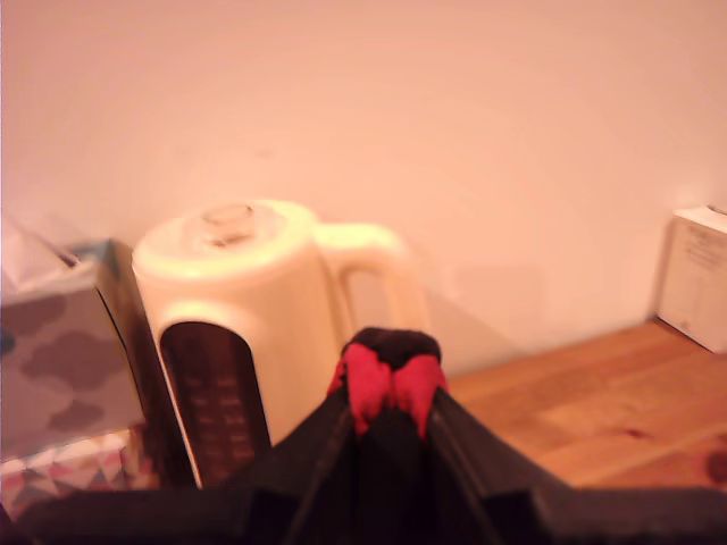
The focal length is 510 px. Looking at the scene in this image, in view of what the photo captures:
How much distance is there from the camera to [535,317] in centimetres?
61.4

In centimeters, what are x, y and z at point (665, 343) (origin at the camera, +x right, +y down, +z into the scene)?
(36.3, 8.1, 62.7)

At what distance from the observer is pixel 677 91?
53.4 cm

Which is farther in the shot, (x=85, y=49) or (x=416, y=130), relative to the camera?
(x=416, y=130)

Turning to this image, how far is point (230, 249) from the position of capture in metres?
0.341

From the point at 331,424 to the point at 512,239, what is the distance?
0.489 meters

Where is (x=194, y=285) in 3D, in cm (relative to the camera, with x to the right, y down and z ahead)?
(-10.9, 0.6, 32.6)

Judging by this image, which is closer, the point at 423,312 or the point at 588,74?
the point at 423,312

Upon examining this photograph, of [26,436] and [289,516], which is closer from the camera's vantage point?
[289,516]

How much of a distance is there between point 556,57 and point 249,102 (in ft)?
0.939

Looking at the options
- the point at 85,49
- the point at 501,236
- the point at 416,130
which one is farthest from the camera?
the point at 501,236

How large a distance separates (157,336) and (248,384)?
0.230 ft

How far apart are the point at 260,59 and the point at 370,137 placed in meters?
0.113

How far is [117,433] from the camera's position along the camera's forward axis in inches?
15.62

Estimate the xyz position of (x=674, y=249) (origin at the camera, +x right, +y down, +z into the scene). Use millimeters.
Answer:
(365, -33, 612)

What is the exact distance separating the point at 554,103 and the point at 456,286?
0.208 m

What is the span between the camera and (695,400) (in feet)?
1.759

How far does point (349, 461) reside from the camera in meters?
0.100

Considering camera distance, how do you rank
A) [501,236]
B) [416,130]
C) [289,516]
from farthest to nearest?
[501,236] → [416,130] → [289,516]

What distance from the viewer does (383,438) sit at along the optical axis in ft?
0.311

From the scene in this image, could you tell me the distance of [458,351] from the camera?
1.979 ft

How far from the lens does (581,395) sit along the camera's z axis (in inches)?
22.04

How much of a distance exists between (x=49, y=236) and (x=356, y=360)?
0.405 metres
